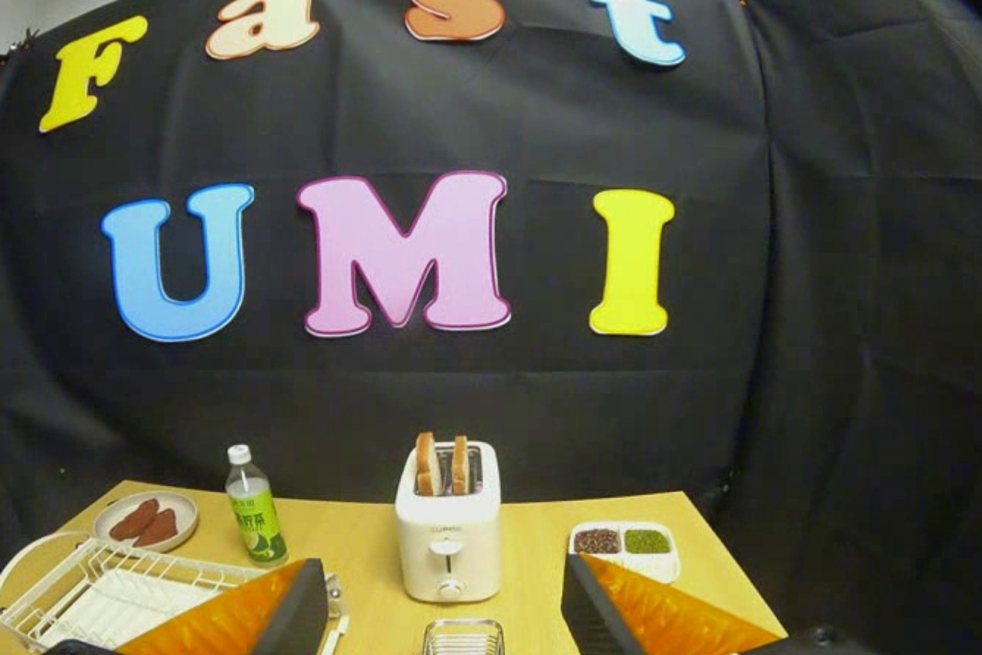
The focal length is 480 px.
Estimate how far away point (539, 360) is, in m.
0.831
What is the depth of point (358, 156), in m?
0.715
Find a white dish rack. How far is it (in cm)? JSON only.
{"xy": [104, 594], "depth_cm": 46.4}
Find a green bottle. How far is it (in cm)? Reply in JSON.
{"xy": [254, 505], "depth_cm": 57.0}
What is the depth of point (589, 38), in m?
0.671
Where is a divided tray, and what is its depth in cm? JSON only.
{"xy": [623, 542], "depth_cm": 62.2}
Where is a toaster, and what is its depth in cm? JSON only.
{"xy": [449, 520], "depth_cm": 49.7}
